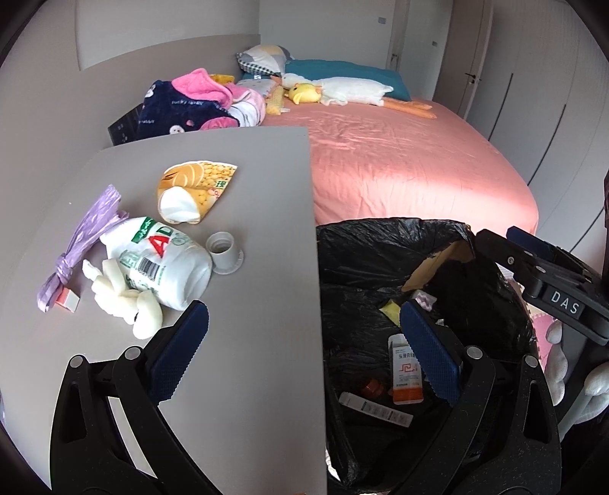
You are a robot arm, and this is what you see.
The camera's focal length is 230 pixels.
Input: Of the white plastic bottle seen at (164, 259) and the grey bedside table seen at (247, 305), which lies nearer to the camera?
Output: white plastic bottle
Input: If I'm looking through this camera, how far away is the crushed corn-print paper cup seen at (194, 190) (cm)? Number only.
Output: 20.6
Input: Is the grey cap seen at (225, 253) less than 8 centimetres away from where the picture was taken?
Output: No
